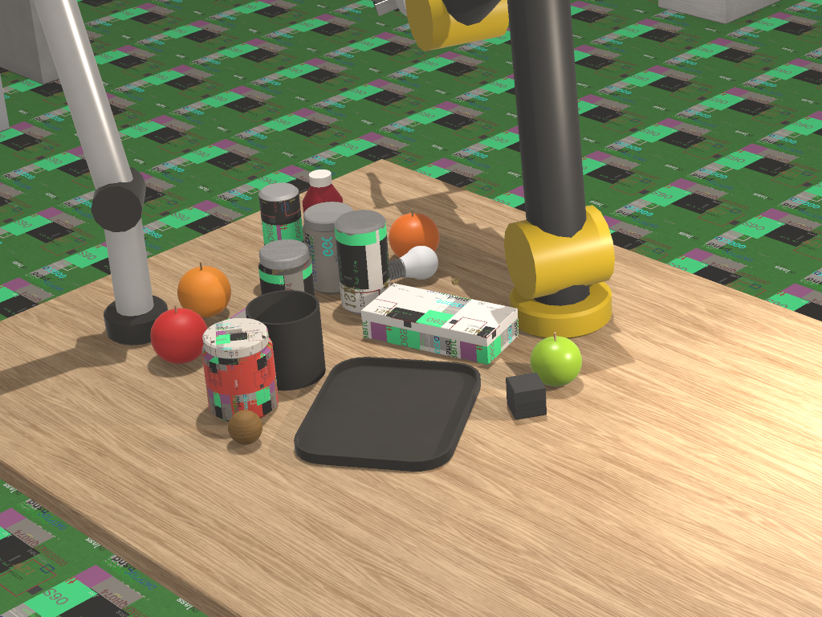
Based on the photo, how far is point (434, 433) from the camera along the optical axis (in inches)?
88.72

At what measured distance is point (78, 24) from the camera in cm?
232.6

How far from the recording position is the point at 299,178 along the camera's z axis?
4.699 metres

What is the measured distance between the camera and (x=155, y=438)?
229.1cm

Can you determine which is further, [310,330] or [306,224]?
[306,224]

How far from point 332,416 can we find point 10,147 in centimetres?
290.0

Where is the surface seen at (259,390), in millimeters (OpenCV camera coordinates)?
(-177, 96, 2293)

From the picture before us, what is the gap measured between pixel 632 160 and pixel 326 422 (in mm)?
2503

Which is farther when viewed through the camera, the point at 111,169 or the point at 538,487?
the point at 111,169

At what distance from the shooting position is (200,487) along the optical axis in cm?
219.0

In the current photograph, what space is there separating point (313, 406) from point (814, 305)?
1902mm

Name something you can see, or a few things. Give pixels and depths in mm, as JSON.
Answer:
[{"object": "block", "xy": [526, 396], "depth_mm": 2261}, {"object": "jar", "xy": [239, 368], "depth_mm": 2270}]

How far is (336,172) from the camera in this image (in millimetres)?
4718

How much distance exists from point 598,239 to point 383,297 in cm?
28.4

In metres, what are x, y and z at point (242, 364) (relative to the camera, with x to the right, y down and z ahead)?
(-0.196, 0.065, 2.268)

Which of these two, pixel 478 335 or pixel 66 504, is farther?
pixel 478 335

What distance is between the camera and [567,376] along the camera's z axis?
231.1 centimetres

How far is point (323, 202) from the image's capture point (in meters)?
2.622
